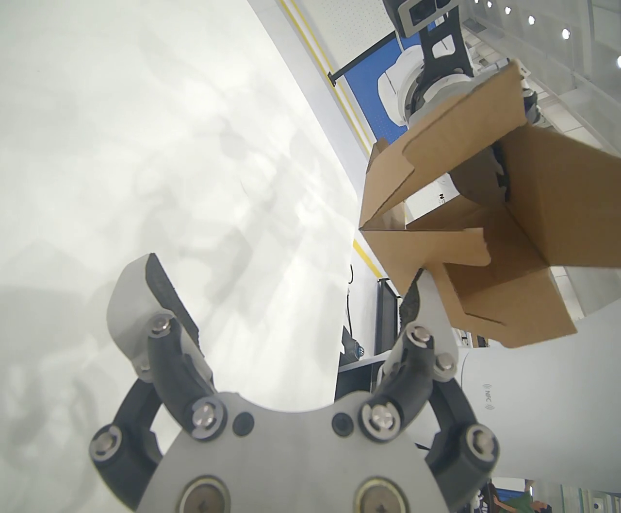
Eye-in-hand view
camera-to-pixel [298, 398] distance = 29.7 cm
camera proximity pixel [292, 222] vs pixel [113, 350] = pixel [113, 350]
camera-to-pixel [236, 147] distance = 29.5 cm
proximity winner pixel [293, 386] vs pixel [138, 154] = pixel [138, 154]
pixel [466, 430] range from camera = 6.1 cm
